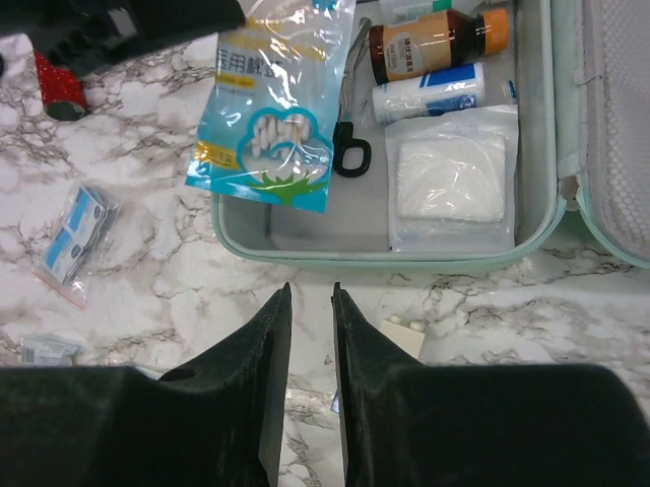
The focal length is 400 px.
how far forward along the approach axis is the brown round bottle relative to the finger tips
Close to 218 millimeters.
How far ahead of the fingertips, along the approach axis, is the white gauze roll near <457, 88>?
195 millimeters in the pointing direction.
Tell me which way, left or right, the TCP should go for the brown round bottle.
For the brown round bottle, it's right.
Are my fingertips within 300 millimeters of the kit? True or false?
true
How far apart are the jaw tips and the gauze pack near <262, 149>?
It's 128 millimeters.
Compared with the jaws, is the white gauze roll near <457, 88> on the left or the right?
The answer is right.
